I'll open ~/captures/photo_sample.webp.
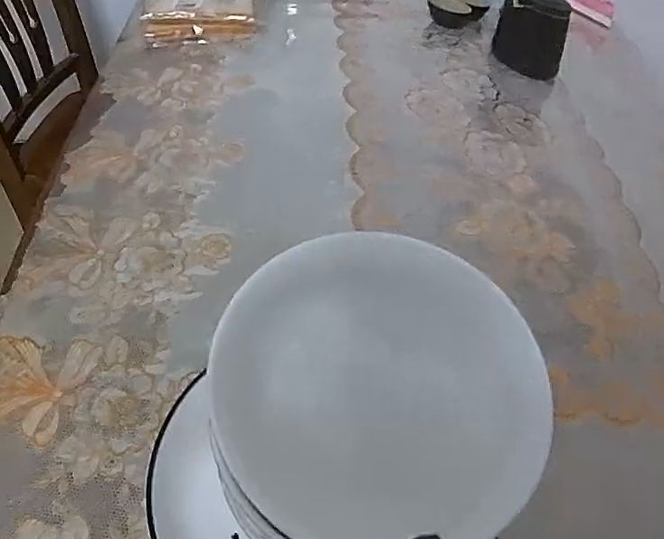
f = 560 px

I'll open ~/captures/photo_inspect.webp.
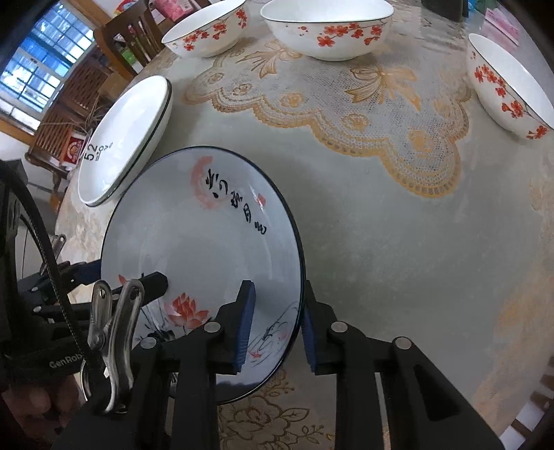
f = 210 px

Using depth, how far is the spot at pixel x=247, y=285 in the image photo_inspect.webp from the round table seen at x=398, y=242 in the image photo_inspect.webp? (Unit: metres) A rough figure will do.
0.09m
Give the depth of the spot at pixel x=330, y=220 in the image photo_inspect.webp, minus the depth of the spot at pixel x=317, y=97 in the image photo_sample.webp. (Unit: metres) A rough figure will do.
-0.41m
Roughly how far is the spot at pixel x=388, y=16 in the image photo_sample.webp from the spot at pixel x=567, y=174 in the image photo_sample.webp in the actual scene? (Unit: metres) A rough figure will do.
0.34m
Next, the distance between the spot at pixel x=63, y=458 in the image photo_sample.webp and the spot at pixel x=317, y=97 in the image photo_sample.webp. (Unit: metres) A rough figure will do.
0.41m
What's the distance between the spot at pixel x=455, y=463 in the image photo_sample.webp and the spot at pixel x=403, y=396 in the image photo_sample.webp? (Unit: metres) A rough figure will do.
0.03m
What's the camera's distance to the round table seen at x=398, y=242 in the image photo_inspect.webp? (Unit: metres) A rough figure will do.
0.12m
